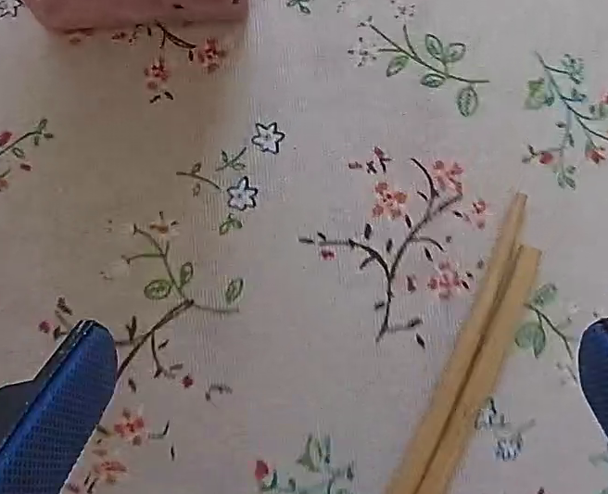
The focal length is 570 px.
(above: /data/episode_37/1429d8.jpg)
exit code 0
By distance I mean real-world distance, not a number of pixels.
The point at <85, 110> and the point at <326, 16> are 8 cm apart.
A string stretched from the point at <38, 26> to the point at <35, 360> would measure 10 cm.
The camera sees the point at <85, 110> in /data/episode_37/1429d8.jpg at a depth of 16 cm.
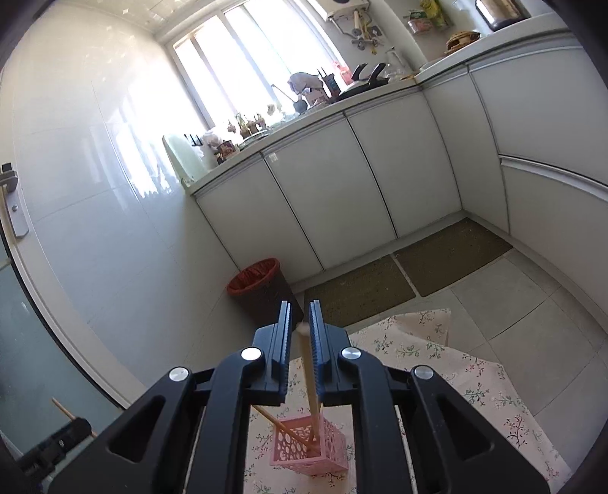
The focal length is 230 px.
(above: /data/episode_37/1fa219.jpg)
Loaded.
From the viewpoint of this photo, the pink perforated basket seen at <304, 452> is 25 cm away.
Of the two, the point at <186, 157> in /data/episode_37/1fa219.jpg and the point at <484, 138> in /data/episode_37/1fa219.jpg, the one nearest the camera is the point at <484, 138> in /data/episode_37/1fa219.jpg.
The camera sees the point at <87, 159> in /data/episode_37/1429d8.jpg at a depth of 16 cm.
